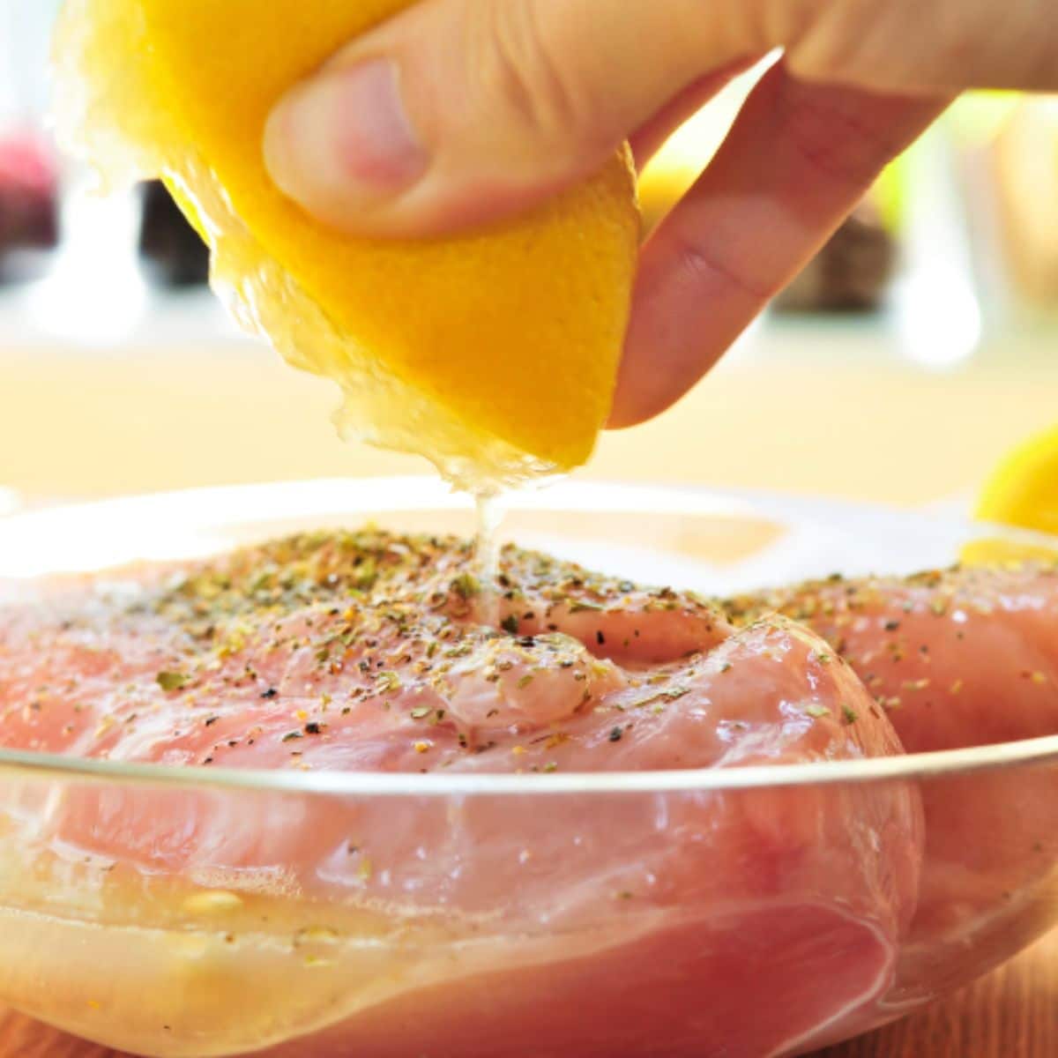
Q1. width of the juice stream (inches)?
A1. 0.1

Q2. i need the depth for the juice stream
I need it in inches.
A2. 10.5

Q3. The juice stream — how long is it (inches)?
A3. 0.6

